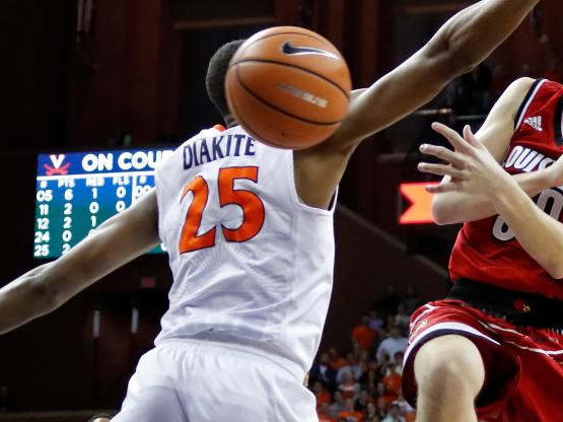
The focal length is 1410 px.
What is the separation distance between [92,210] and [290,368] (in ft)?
67.2

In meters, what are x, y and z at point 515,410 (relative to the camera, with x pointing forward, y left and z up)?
(5.45, -0.91, -0.77)

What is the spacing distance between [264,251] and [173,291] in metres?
0.37

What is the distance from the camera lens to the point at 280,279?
4.29m

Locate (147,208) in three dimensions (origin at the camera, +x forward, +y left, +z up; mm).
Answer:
(4692, 442, 9)

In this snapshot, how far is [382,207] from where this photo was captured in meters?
27.4

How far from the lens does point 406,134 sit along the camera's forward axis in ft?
95.7

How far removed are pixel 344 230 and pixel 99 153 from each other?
4759mm

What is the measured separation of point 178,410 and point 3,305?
861 mm

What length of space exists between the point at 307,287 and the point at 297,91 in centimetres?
64

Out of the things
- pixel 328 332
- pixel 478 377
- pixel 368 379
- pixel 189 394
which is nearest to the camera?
pixel 189 394

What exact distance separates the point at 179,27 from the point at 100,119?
2514mm

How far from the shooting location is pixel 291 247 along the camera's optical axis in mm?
4291

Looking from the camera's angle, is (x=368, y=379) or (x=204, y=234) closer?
(x=204, y=234)

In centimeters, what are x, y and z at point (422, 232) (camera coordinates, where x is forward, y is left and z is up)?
(2464, -246, -38)

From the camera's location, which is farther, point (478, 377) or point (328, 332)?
point (328, 332)

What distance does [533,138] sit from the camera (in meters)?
5.65

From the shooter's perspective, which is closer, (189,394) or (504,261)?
(189,394)

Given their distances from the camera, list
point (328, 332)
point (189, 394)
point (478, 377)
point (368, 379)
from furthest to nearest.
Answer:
point (328, 332), point (368, 379), point (478, 377), point (189, 394)

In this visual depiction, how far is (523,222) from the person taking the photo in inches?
186

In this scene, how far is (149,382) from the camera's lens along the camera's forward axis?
13.8ft

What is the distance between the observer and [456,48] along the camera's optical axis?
4.15 metres

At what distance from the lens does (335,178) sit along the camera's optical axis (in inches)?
171
